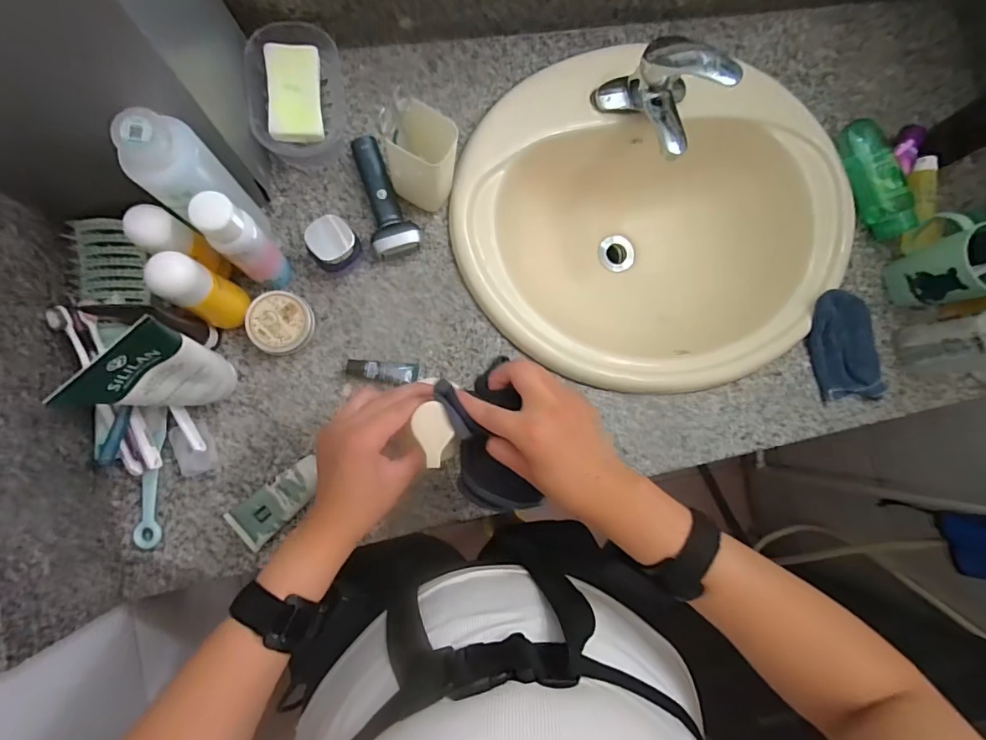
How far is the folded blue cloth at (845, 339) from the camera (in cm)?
64.7
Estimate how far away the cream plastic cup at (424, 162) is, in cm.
55.1
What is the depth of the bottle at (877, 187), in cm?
67.4
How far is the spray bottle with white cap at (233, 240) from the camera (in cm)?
50.4
